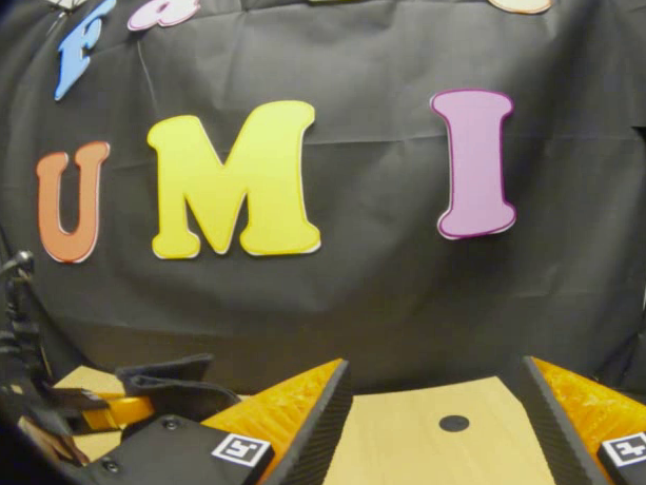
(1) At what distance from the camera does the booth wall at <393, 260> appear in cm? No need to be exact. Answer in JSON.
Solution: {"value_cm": 67}
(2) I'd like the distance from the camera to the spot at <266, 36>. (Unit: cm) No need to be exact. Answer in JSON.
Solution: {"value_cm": 68}
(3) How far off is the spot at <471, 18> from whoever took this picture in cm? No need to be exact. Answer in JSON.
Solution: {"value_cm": 63}
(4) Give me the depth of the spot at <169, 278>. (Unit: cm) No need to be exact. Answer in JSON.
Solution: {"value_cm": 70}
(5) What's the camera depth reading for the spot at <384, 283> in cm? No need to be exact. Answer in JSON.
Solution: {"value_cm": 68}
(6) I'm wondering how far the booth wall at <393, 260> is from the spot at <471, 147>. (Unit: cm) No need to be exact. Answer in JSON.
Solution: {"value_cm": 32}
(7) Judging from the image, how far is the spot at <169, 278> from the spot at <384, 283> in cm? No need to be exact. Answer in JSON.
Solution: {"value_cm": 47}
